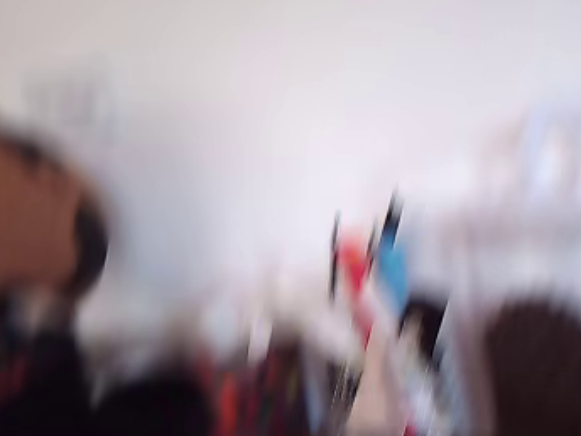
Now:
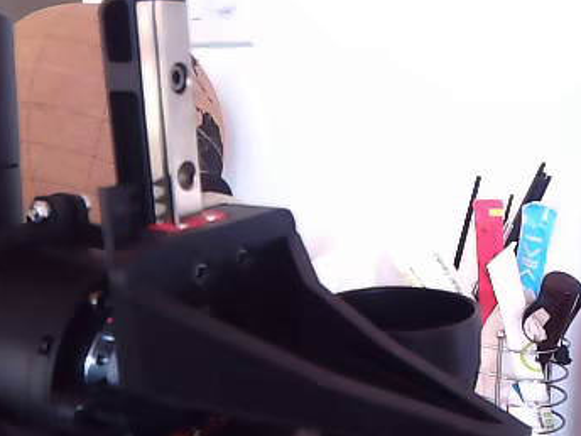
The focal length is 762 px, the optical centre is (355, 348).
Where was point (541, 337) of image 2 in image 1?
[417, 348]
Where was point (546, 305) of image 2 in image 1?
[417, 318]
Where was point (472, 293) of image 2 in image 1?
[357, 312]
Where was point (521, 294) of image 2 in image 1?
[396, 308]
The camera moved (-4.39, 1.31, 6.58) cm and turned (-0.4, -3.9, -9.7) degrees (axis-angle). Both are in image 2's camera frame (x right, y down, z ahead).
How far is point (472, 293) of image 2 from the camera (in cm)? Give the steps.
Match in image 1: (357, 312)
Lens distortion: small
Corrected for the turn = (357, 312) rotated by (0.4, 3.9, 9.7) degrees = (415, 312)
Disparity in x = 415 − 472 = -57 px
Pixels from centre = 415 − 355 = 60 px
Depth = (focal length × move right − pixels from centre × move ahead) ÷ disparity = (762 × (-4.39) − 60 × 6.58) ÷ (-57) = (-3345.18 − 394.8) ÷ (-57) = -3739.98 ÷ (-57) = 65.6 cm
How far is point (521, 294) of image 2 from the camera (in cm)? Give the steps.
Match in image 1: (396, 308)
Lens distortion: small
Corrected for the turn = (396, 308) rotated by (0.4, 3.9, 9.7) degrees = (455, 314)
Disparity in x = 455 − 521 = -66 px
Pixels from centre = 455 − 355 = 100 px
Depth = (focal length × move right − pixels from centre × move ahead) ÷ disparity = (762 × (-4.39) − 100 × 6.58) ÷ (-66) = (-3345.18 − 658) ÷ (-66) = -4003.18 ÷ (-66) = 60.7 cm
